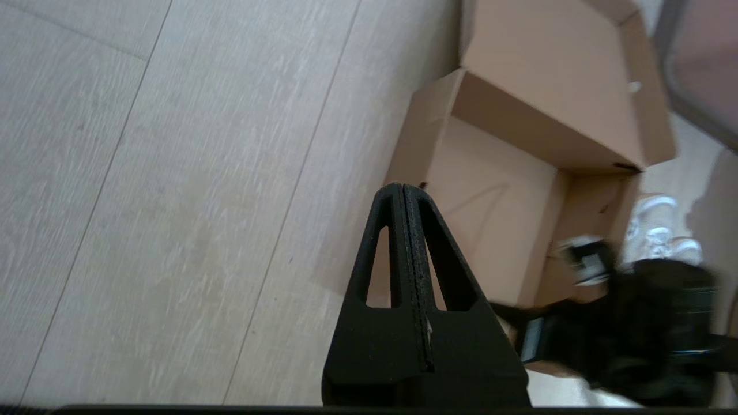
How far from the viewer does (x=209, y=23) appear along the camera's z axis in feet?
1.279

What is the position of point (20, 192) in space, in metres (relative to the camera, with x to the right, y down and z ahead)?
(-0.312, -0.018, 0.332)

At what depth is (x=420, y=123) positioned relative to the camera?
437 mm

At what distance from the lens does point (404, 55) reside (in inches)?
18.94

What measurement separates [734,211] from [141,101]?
3.512ft

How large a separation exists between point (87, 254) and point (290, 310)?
20.9 centimetres

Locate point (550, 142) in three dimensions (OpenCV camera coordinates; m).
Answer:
(0.248, -0.096, 0.508)

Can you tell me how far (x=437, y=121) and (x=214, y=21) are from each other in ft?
0.847

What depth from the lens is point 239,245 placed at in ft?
1.343

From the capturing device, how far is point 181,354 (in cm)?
39.0

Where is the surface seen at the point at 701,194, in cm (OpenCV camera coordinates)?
(65.4, -3.5, 72.7)

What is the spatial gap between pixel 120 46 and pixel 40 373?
31.6cm

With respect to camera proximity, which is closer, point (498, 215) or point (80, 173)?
point (80, 173)

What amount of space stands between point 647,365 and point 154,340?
44.5 cm

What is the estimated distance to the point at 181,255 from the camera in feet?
1.269

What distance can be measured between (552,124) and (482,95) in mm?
103

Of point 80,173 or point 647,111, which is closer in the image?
point 80,173

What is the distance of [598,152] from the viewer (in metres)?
0.499

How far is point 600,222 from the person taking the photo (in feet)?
1.717

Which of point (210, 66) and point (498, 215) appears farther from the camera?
point (498, 215)

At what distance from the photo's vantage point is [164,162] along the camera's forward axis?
14.88 inches
